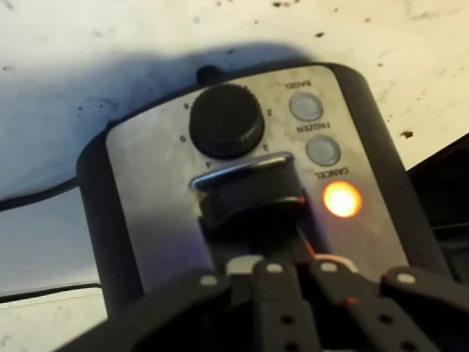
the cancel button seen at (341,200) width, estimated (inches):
0.5
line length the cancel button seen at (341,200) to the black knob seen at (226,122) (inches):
1.8
